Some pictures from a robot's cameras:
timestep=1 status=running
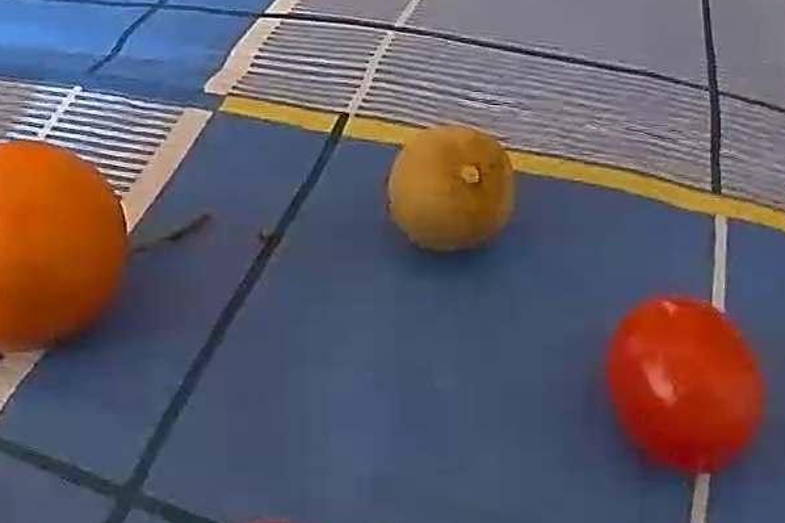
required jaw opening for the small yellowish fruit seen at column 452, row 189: 2.6 centimetres
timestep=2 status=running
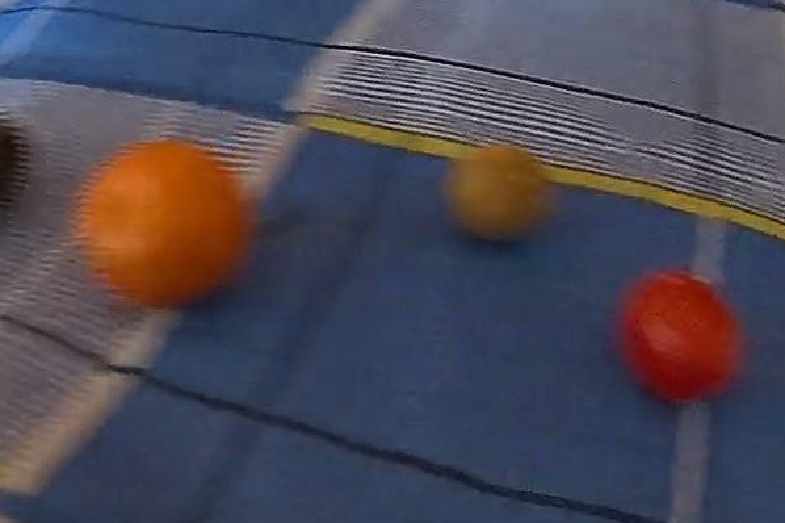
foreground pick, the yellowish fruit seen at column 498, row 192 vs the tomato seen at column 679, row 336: the tomato
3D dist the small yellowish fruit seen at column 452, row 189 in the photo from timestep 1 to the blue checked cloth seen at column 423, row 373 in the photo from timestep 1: 3.6 centimetres
